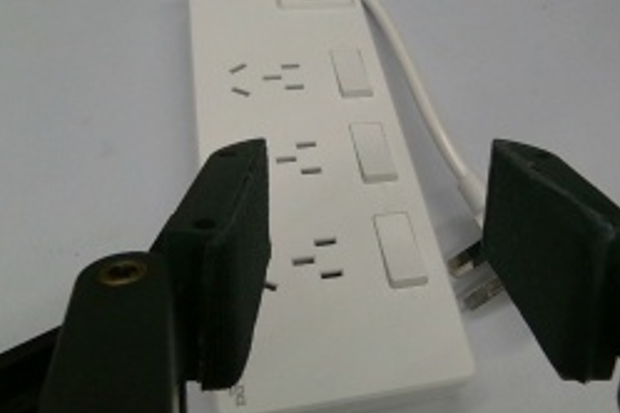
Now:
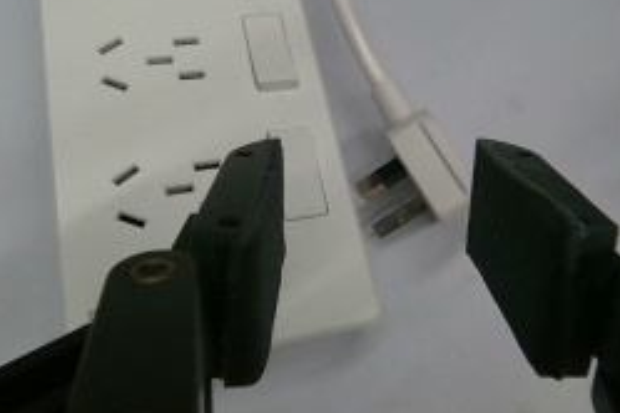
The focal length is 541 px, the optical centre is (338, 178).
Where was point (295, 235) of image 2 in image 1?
[400, 299]
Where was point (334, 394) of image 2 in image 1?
out of view
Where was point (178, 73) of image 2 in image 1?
[300, 169]
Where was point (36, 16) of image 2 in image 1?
[185, 129]
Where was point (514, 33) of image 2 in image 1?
[580, 134]
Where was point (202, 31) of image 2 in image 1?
[319, 136]
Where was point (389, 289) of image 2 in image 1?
[482, 358]
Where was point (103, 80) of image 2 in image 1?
hidden
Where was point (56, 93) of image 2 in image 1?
hidden
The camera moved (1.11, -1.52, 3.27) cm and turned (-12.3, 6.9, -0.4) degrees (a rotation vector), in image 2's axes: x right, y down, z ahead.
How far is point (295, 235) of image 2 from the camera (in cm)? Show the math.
In image 1: (400, 299)
Lens distortion: small
Without the rotation = (400, 299) rotated by (12.3, -6.9, 0.4) degrees = (333, 181)
Shift in y = 181 - 235 = -54 px
Pixels from centre = 181 - 178 = 3 px
Depth = (focal length * move down - pixels from centre * move ahead) / shift = (541 * (-1.52) - 3 * 3.27) / (-54) = (-822.32 - 9.81) / (-54) = -832.13 / (-54) = 15.4 cm
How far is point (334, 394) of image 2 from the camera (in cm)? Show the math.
In image 1: out of view, so can't triangulate
Depth ~ 16.7 cm
